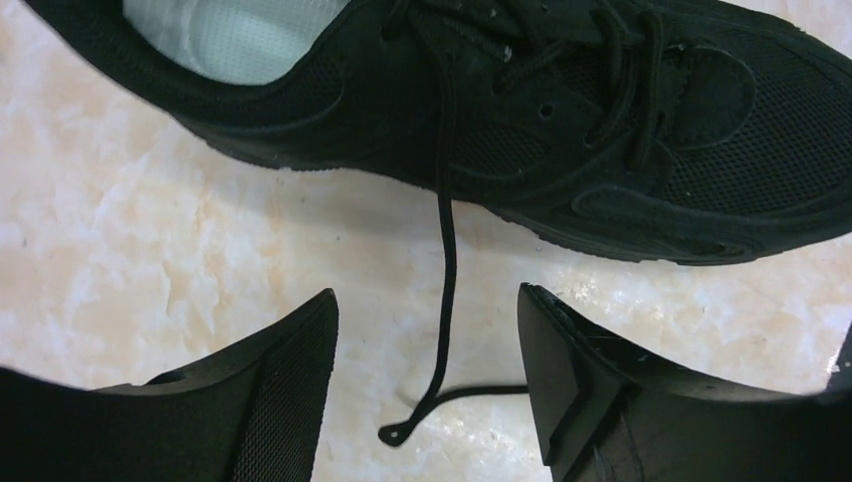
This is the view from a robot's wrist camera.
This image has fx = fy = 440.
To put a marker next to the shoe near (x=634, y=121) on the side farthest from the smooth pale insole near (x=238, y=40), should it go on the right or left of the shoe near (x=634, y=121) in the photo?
right
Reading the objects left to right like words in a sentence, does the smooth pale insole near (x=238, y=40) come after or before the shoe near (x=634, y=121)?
before
